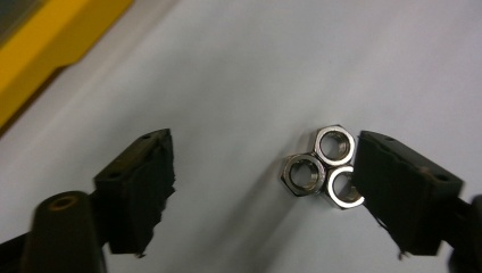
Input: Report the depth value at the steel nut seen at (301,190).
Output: It's 12.1 centimetres away.
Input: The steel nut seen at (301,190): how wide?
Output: Somewhere near 2.2 centimetres.
